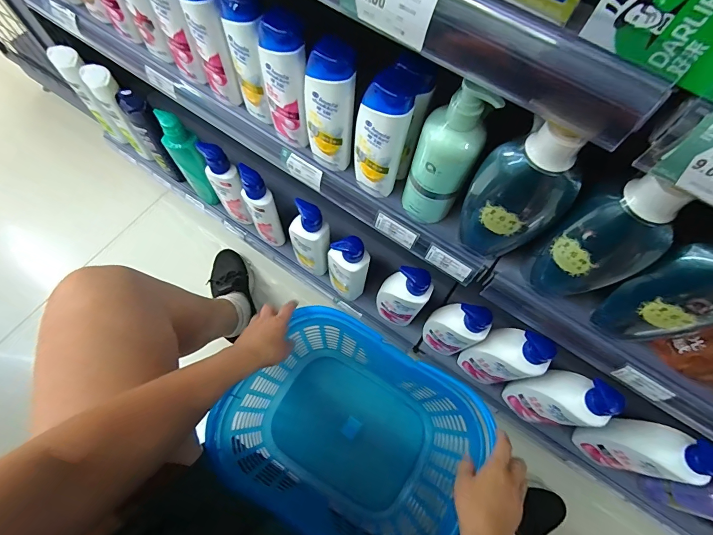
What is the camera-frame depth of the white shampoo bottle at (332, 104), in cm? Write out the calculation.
Edge pixels: (331, 36), (331, 169)
Physical size across the line of sight ≈ 15.4 cm
Size in the image = 169 - 36 = 133 px
Focal length ≈ 370 px
Depth = focal length × physical size / size in the image = 370 × 15.4 / 133 = 42.8 cm
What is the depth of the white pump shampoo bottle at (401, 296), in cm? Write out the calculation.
Edge pixels: (424, 269), (383, 319)
Physical size across the line of sight ≈ 11.5 cm
Size in the image = √((424 - 383)² + (319 - 269)²) = 65 px
Depth = focal length × physical size / size in the image = 370 × 11.5 / 65 = 65.5 cm
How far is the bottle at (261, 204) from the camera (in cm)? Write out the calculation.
Edge pixels: (242, 163), (277, 246)
Physical size across the line of sight ≈ 17.3 cm
Size in the image = √((277 - 242)² + (246 - 163)²) = 90 px
Depth = focal length × physical size / size in the image = 370 × 17.3 / 90 = 71.1 cm
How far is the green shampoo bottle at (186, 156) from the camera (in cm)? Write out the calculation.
Edge pixels: (157, 108), (218, 203)
Physical size across the line of sight ≈ 22.2 cm
Size in the image = √((218 - 157)² + (203 - 108)²) = 113 px
Depth = focal length × physical size / size in the image = 370 × 22.2 / 113 = 72.7 cm
